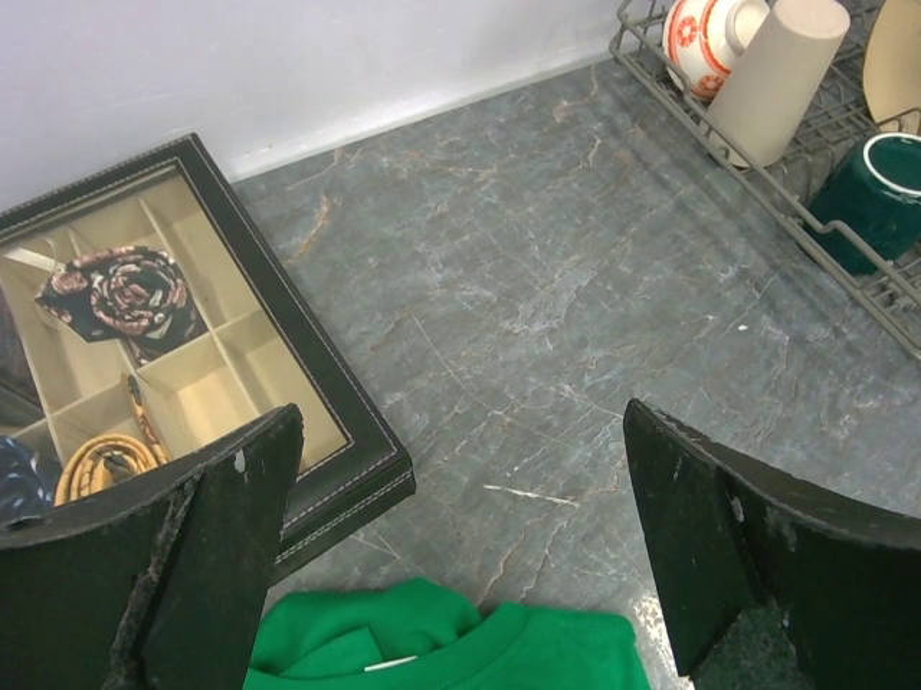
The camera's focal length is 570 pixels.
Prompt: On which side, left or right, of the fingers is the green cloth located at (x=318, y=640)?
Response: Left.

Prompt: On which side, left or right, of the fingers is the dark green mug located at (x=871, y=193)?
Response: Right.

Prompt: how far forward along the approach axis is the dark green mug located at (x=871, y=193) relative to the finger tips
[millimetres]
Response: About 284 millimetres.

